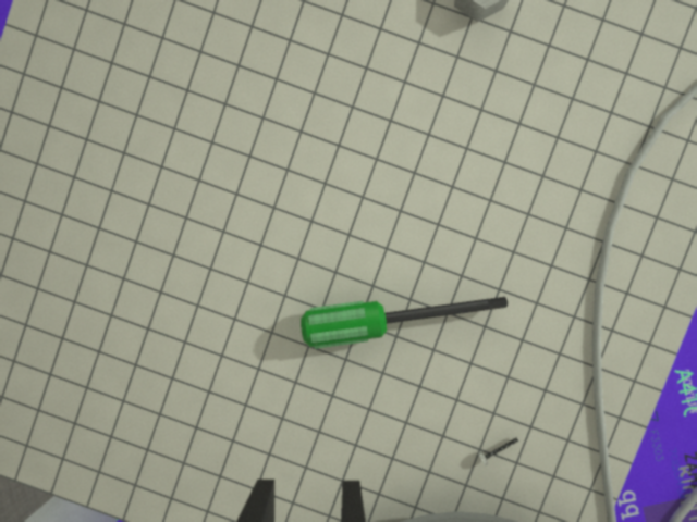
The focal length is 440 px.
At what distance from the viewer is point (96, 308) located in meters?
0.239

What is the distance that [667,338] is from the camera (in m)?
0.234

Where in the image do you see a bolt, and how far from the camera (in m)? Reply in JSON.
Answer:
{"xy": [497, 450], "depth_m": 0.234}

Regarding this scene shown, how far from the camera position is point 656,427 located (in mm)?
237

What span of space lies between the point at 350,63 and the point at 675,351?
23.2cm

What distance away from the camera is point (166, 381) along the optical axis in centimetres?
24.0

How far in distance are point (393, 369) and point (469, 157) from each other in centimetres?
12.1

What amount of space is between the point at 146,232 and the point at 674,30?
29.7 cm

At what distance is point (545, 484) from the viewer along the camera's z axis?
23.9cm

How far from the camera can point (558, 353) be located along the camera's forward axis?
23.5 cm

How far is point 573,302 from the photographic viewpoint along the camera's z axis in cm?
23.4

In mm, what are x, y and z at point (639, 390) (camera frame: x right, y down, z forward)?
(157, 70, 236)

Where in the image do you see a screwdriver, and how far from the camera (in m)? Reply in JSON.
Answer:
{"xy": [374, 320], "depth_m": 0.216}

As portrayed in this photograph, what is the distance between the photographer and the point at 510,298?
23.4cm

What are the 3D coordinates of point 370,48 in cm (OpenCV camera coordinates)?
(1.2, -11.2, 23.0)

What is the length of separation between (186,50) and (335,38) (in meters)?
0.079
